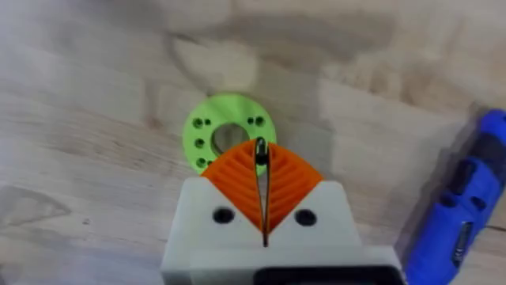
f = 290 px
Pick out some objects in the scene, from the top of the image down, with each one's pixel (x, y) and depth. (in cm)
green plastic ring: [218, 110], 28.5 cm
blue electric screwdriver: [467, 203], 31.7 cm

